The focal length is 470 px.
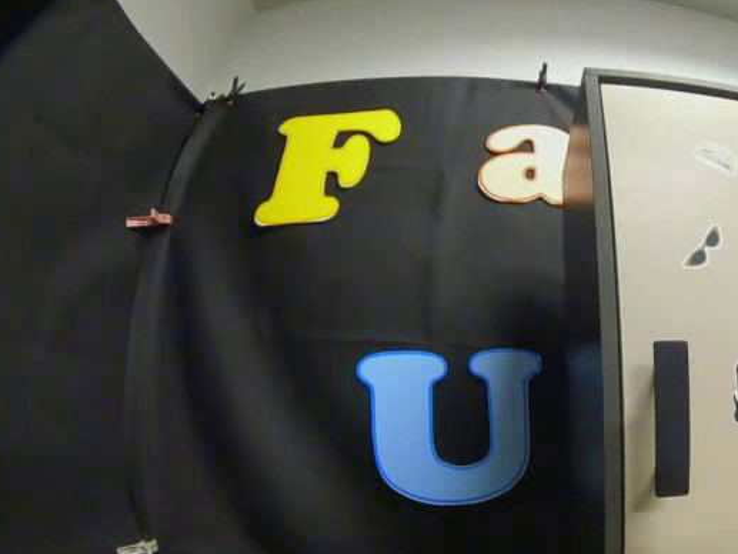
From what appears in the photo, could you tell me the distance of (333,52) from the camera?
1.091 metres

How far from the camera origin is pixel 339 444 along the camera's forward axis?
2.543 feet

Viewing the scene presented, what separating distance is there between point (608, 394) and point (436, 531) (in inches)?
21.73

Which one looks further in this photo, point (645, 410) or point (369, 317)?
point (369, 317)

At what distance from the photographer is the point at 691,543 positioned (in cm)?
27.4

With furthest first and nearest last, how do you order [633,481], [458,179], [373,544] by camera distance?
[458,179], [373,544], [633,481]

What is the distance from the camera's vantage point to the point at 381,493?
74.0 centimetres

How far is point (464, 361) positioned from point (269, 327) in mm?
373

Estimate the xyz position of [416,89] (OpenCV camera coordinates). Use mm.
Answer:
(65, -502, 1007)

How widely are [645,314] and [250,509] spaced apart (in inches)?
30.26

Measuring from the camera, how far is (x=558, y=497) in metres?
0.675

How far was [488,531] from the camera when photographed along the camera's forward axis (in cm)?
68.8

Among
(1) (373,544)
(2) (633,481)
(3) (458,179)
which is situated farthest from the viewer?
(3) (458,179)

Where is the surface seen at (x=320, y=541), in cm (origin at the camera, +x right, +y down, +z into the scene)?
(-13.5, 52.7, 71.9)

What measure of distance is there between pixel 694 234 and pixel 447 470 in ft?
2.004

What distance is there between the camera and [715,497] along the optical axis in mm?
281

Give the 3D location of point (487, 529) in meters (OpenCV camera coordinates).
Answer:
(0.184, 0.515, 0.691)

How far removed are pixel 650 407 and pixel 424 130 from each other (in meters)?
0.817

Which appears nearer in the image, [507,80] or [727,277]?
[727,277]

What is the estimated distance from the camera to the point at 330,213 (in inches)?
35.78

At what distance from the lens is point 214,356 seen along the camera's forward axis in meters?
0.830

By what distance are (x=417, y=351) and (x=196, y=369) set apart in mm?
430

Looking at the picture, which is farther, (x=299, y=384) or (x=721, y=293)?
(x=299, y=384)
